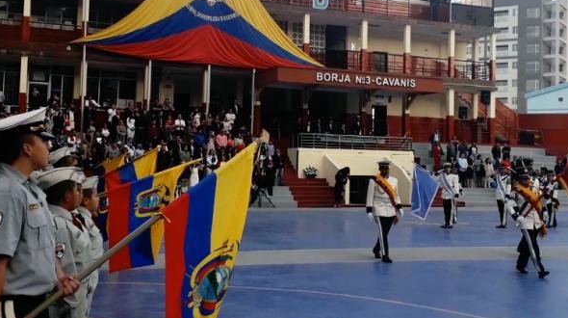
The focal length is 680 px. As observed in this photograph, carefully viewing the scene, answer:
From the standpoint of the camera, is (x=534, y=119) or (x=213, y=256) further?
(x=534, y=119)

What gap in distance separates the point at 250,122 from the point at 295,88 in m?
3.98

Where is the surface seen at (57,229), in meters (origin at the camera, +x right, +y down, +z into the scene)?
(-1.54, 0.48, 4.86)

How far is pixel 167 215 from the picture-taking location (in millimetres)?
3884

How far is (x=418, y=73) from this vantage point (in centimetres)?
3650

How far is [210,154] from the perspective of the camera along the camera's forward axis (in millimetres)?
22232

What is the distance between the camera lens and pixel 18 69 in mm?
30155

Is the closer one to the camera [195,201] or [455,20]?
[195,201]

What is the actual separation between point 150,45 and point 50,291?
58.3 feet

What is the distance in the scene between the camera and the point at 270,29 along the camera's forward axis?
2248cm

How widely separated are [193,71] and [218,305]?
2871cm

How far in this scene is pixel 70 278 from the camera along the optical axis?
3723mm

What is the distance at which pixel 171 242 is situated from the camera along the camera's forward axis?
3.87 meters

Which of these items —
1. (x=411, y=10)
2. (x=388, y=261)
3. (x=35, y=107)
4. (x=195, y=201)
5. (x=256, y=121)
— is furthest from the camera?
(x=411, y=10)

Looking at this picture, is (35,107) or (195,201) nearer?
(195,201)

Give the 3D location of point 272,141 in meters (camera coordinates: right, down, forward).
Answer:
(-0.47, -0.80, 30.41)

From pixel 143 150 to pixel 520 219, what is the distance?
14325mm

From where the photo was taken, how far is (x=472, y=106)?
37.8 m

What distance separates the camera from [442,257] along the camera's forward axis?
12.9 metres

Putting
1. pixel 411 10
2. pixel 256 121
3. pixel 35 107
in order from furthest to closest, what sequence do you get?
pixel 411 10 > pixel 256 121 > pixel 35 107

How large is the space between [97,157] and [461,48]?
2504 centimetres

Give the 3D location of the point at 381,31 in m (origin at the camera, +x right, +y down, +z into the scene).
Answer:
(5.30, -6.93, 36.55)

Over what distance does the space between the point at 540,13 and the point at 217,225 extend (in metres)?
69.6
